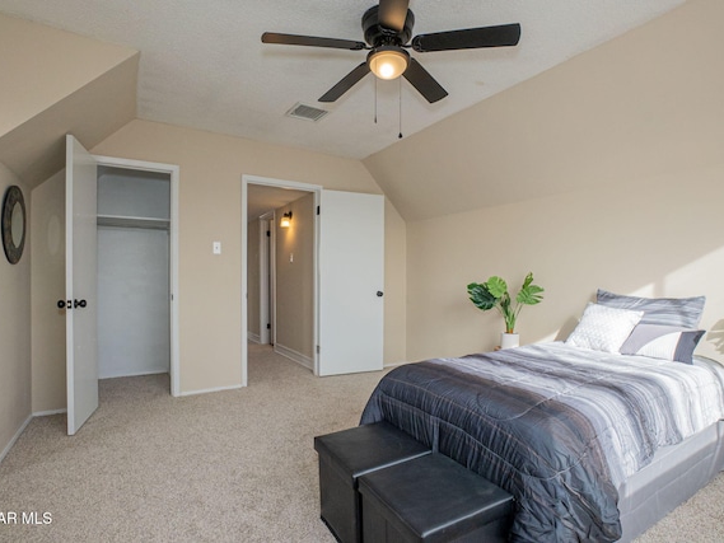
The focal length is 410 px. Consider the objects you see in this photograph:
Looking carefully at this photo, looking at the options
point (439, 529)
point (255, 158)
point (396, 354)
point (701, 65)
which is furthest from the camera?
point (396, 354)

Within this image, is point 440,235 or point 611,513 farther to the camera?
point 440,235

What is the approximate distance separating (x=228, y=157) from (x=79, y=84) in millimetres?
1674

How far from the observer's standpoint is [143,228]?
4.78m

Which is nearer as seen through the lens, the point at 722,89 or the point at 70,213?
the point at 722,89

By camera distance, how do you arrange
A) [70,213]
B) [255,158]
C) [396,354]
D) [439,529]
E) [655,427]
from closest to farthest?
[439,529] < [655,427] < [70,213] < [255,158] < [396,354]

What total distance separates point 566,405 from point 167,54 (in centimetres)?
297

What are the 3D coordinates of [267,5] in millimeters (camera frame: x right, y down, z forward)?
(-483, -1367, 2116)

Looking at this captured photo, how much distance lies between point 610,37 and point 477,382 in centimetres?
207

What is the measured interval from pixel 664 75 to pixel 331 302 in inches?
134

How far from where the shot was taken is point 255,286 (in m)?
6.94

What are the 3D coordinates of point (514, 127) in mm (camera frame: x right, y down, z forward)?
(1207, -1135, 3208)

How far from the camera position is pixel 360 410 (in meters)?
3.45

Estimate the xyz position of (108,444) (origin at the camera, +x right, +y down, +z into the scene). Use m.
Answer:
(-1.70, 1.16, 2.78)

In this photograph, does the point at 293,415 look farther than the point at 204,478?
Yes

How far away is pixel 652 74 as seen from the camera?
235cm

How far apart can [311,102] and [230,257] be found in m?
1.71

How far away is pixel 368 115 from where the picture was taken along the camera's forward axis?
350 cm

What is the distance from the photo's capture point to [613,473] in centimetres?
152

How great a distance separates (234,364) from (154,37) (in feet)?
9.29

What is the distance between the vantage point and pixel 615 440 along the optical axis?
158 cm

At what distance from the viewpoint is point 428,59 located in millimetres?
2590

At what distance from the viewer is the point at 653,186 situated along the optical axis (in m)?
2.84
